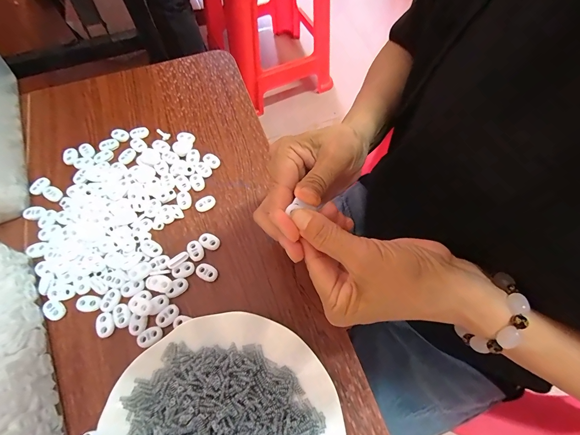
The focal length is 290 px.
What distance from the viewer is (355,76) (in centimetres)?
215.1

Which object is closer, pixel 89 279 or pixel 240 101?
pixel 89 279

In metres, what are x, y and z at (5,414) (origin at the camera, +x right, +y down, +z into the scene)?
(-0.198, 0.137, 0.201)

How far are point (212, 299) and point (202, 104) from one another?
0.269 m

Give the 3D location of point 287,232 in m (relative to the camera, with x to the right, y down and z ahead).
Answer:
(-0.002, 0.010, 0.203)

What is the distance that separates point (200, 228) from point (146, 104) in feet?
0.680

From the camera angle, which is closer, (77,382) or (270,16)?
(77,382)

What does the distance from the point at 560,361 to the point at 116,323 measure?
34.5 centimetres

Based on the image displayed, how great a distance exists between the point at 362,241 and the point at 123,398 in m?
0.230

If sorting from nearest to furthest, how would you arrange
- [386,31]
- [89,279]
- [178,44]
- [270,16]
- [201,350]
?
[201,350], [89,279], [178,44], [270,16], [386,31]

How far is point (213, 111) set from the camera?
39.6 cm

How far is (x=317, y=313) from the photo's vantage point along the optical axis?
0.926 ft

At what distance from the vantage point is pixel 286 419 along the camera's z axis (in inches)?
9.14

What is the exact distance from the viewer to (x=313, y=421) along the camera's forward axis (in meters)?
0.231

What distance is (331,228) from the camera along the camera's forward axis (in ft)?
0.617

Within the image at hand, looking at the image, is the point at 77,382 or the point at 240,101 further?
the point at 240,101

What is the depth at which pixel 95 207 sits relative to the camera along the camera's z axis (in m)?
0.318

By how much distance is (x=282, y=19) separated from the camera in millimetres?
1214

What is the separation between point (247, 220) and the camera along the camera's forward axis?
0.325 metres

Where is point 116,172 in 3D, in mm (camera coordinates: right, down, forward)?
(-204, -52, 338)

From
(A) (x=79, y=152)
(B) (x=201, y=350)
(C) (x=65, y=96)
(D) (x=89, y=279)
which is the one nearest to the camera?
(B) (x=201, y=350)

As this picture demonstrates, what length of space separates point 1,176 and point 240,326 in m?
0.313

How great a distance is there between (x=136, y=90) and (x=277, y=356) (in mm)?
390
